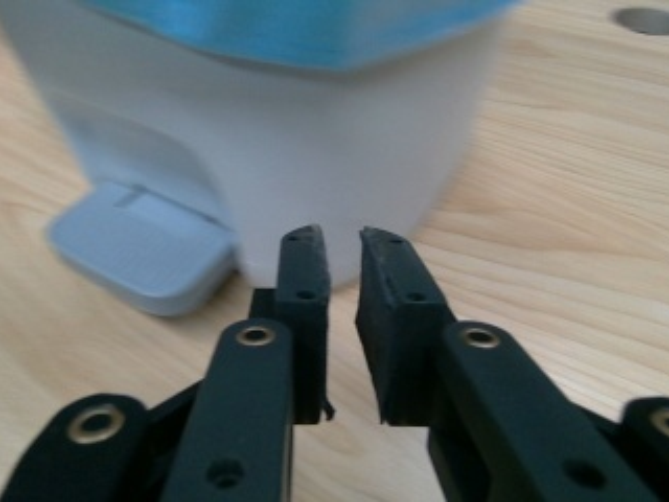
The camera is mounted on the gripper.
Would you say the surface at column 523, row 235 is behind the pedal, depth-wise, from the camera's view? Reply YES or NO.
YES
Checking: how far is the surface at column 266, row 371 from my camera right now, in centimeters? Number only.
6.3
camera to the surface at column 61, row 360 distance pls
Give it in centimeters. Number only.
16.0
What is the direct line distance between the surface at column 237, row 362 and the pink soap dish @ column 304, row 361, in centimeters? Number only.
not in the image
